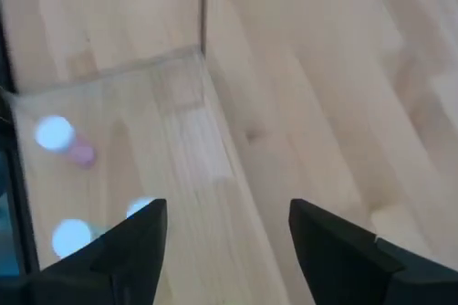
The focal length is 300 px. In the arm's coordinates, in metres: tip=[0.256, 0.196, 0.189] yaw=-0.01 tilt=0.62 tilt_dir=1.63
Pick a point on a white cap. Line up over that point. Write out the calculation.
White cap: pixel (61, 137)
Where the gripper would land: (227, 230)
Offset right in the image ≈ -0.123 m
Offset up in the image ≈ 0.063 m
Image right, in the arm's axes = (cos(yaw), sin(yaw)) = (cos(-0.01), sin(-0.01)) = (1.000, -0.010)
Image up, in the arm's axes = (-sin(yaw), cos(yaw)) = (0.010, 1.000)
Move = offset right · image right + offset up · image up = -0.123 · (1.000, -0.010) + 0.063 · (0.010, 1.000) = (-0.122, 0.064) m
Target = tip + move = (0.256, 0.196) + (-0.122, 0.064) = (0.134, 0.260) m
Length of the move = √((-0.122)² + 0.064²) = 0.138 m
Lined up already (within 0.02 m)? 0.138 ≥ 0.02, so no
